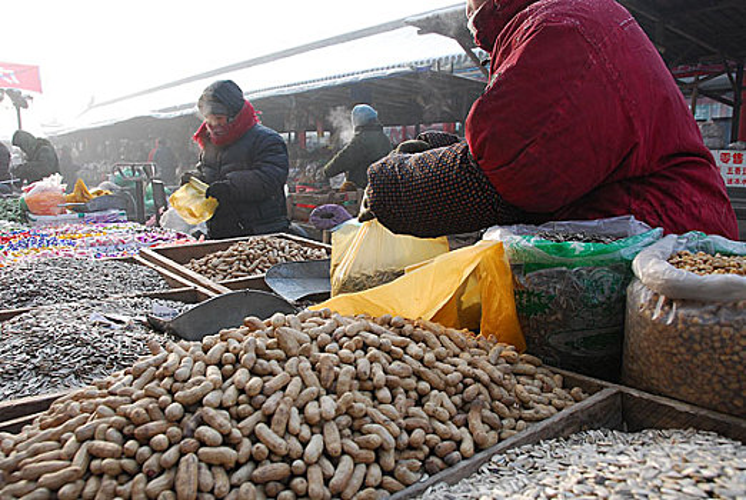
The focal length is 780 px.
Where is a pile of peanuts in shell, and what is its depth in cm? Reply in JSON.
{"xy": [253, 257], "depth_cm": 235.4}
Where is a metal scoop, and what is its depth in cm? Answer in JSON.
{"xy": [222, 313], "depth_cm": 158.1}
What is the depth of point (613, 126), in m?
1.28
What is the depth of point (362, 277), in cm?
165.8
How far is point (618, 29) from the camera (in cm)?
130.3
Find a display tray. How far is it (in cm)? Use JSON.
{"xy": [209, 247], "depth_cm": 262.1}
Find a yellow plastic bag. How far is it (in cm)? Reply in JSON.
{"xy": [448, 293], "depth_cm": 143.8}
